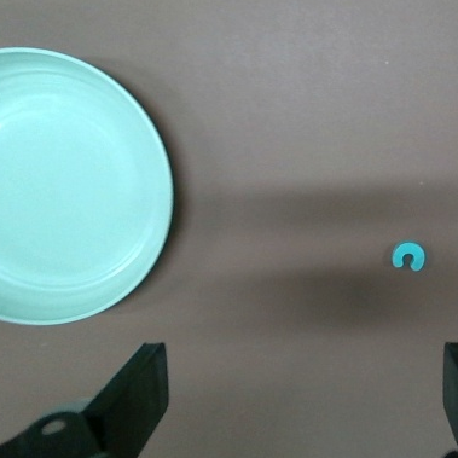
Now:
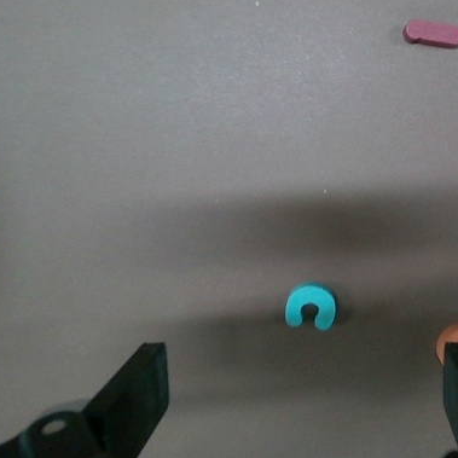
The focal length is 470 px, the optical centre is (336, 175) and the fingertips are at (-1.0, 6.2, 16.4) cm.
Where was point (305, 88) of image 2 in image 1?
[412, 117]
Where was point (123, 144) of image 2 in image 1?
[294, 147]
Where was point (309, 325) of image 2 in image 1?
[407, 267]
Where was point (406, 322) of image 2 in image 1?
out of view
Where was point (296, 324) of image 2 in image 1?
[399, 266]
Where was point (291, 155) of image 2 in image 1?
[401, 158]
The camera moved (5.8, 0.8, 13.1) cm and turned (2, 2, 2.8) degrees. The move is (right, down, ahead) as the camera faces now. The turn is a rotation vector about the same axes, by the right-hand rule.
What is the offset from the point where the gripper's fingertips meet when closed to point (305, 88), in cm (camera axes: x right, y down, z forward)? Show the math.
In image 1: (412, 117)
Lens distortion: small
With the camera's turn undone = (412, 117) rotated by (-2, -2, -2.8) degrees = (393, 131)
Shift in x = 393 - 305 = 88 px
Pixels from centre = 393 - 336 = 57 px
Depth = (focal length * move right - pixels from centre * move ahead) / shift = (470 * 5.8 - 57 * 13.1) / 88 = (2726 - 746.7) / 88 = 1979.3 / 88 = 22.5 cm
Right of the camera = (x - centre x) * depth / focal length = (305 - 336) * 22.5 / 470 = -1.5 cm
Down from the camera = (y - centre y) * depth / focal length = (88 - 175) * 22.5 / 470 = -4.2 cm
Offset = (right, down, depth) - fingertips = (-1.5, -4.2, 22.5) - (-1.0, 6.2, 16.4) = (-0.5, -10.4, 6.1) cm
Would the fingertips close on that exact spot? no
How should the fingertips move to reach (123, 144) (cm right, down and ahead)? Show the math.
In image 1: (294, 147)
Lens distortion: small
With the camera's turn undone = (294, 147) rotated by (-2, -2, -2.8) degrees = (277, 166)
Shift in x = 277 - 123 = 154 px
Pixels from centre = 277 - 336 = -59 px
Depth = (focal length * move right - pixels from centre * move ahead) / shift = (470 * 5.8 - (-59) * 13.1) / 154 = (2726 - (-772.9)) / 154 = 3498.9 / 154 = 22.7 cm
Right of the camera = (x - centre x) * depth / focal length = (123 - 336) * 22.7 / 470 = -10.3 cm
Down from the camera = (y - centre y) * depth / focal length = (144 - 175) * 22.7 / 470 = -1.5 cm
Offset = (right, down, depth) - fingertips = (-10.3, -1.5, 22.7) - (-1.0, 6.2, 16.4) = (-9.3, -7.7, 6.3) cm
Would the fingertips close on that exact spot? no
